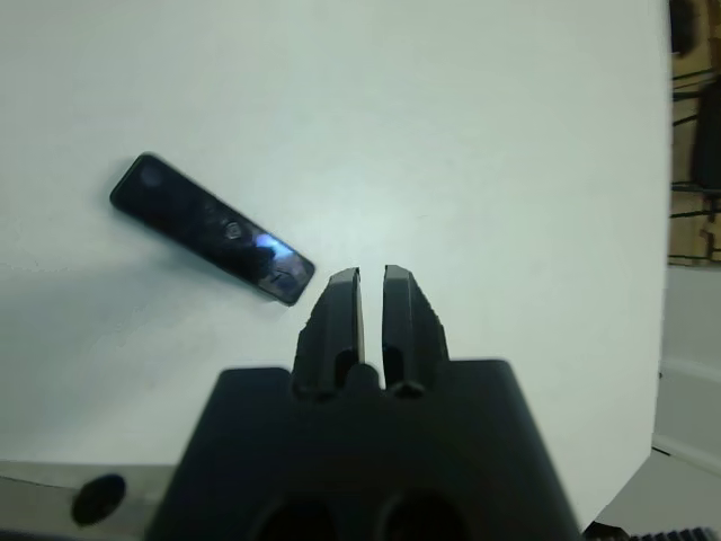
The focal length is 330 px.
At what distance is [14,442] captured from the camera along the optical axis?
0.442ft

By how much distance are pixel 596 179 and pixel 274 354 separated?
0.359m

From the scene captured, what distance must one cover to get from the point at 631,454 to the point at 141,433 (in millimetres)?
647

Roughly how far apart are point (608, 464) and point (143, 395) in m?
0.576

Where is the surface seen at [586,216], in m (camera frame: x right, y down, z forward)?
(0.220, -0.074, 0.342)

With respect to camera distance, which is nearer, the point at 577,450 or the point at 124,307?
the point at 124,307

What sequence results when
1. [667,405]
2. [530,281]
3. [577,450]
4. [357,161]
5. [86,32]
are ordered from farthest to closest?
[667,405] → [577,450] → [530,281] → [357,161] → [86,32]

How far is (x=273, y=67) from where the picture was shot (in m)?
0.170

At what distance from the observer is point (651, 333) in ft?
1.563

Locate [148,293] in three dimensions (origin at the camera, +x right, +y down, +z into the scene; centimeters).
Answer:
(-10.4, 0.2, 15.4)

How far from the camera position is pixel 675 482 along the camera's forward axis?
5.989 ft

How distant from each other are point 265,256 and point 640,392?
1.889 ft

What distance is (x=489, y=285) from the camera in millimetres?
278

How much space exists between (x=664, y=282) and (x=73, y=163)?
2.098 feet

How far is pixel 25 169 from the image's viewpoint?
0.416 feet

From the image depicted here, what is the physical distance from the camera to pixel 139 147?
0.146 m

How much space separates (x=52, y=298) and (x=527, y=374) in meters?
0.351

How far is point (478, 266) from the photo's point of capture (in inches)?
10.56

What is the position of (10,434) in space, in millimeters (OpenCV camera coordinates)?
(-153, 61, 134)

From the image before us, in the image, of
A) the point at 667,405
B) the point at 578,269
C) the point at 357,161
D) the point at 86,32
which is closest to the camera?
the point at 86,32

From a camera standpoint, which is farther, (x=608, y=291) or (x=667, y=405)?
(x=667, y=405)

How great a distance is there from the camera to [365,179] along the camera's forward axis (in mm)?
205

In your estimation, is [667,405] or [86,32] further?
[667,405]
